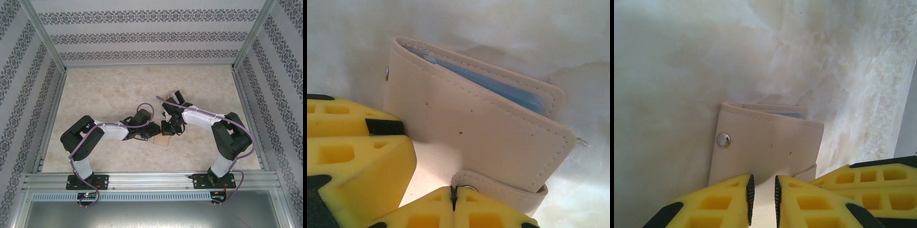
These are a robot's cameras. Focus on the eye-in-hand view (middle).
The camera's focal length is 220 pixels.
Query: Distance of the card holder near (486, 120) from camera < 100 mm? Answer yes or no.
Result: Yes
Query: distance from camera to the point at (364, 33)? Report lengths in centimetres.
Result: 10.1
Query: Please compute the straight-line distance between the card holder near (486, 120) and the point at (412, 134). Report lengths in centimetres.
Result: 3.7
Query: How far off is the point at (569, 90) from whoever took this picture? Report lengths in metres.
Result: 0.083
